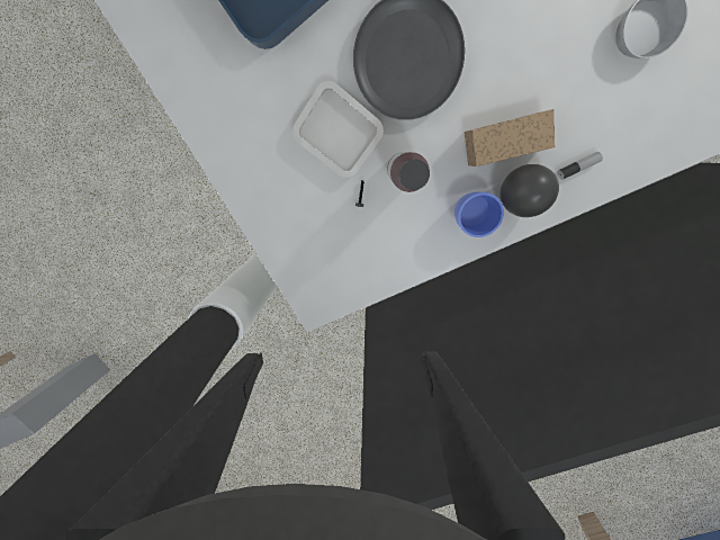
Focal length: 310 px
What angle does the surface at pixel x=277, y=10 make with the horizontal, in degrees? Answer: 0
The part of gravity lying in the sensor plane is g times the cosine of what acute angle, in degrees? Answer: 69
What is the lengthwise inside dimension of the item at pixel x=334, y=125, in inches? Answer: 3
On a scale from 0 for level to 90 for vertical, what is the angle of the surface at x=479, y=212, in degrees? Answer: 0
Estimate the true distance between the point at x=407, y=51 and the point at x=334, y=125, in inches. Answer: 5
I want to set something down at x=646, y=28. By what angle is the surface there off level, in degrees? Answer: 0
